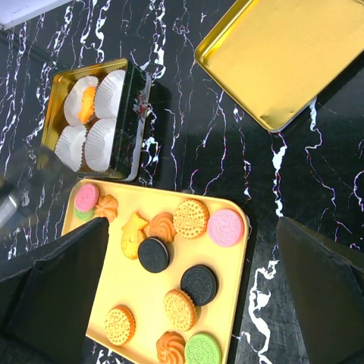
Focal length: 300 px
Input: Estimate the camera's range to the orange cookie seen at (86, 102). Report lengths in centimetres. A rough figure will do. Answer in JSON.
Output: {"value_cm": 49}
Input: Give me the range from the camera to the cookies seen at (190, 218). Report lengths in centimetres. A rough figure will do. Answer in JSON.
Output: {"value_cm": 36}
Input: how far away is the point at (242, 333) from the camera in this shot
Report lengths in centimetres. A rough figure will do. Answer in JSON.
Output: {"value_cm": 32}
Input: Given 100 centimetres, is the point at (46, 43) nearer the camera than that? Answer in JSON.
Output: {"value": true}
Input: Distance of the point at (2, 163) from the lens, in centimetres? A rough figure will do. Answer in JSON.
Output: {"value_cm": 65}
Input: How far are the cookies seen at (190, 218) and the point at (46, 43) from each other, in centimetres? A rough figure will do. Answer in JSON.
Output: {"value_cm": 53}
